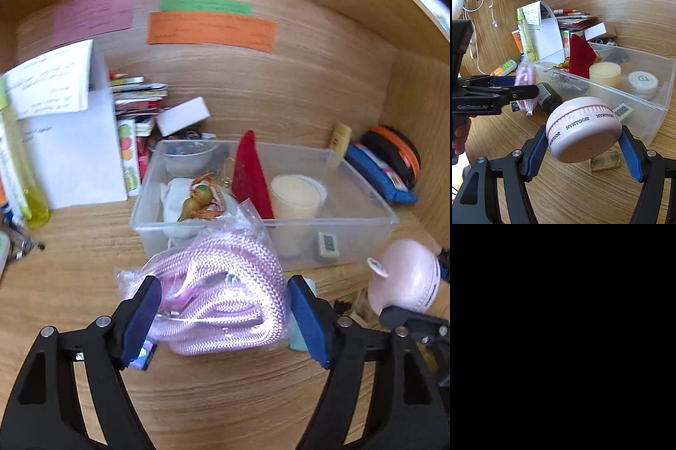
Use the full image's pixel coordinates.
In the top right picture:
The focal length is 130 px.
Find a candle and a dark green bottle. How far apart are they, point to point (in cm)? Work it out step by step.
Candle: pixel (605, 72), depth: about 19.9 cm
Dark green bottle: pixel (548, 96), depth: about 21.1 cm
Difference across the image: about 9.9 cm
Depth difference = 21.1 - 19.9 = 1.2 cm
Distance = sqrt(difference across the image^2 + depth difference^2) = sqrt(9.9^2 + 1.2^2) = 10.0 cm
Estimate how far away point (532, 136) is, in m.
0.20
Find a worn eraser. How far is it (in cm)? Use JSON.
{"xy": [605, 160], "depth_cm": 14.8}
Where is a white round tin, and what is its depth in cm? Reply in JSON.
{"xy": [642, 81], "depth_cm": 23.2}
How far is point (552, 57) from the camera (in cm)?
28.8
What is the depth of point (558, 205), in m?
0.11
